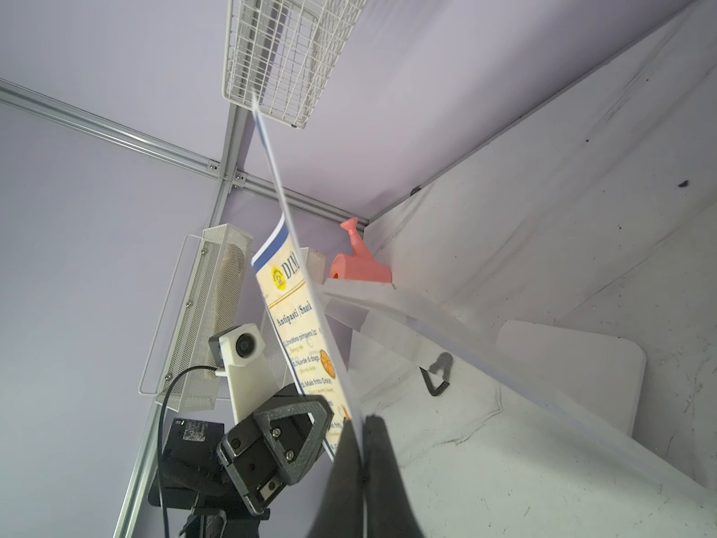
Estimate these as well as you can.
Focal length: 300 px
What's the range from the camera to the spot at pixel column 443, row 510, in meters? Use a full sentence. In this image, the depth of the spot at pixel column 443, row 510 is roughly 0.424m.
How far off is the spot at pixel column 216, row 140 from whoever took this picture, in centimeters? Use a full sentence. Along the camera's viewing axis, the spot at pixel column 216, row 140 is 64.9cm out.
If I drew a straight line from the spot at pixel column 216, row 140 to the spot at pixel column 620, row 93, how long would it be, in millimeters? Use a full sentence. The estimated distance from the spot at pixel column 620, row 93 to the spot at pixel column 216, row 140 is 685mm.
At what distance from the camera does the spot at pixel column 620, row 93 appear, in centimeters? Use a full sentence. The distance from the camera to the spot at pixel column 620, row 93 is 33.5cm.
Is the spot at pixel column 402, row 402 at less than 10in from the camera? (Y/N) N
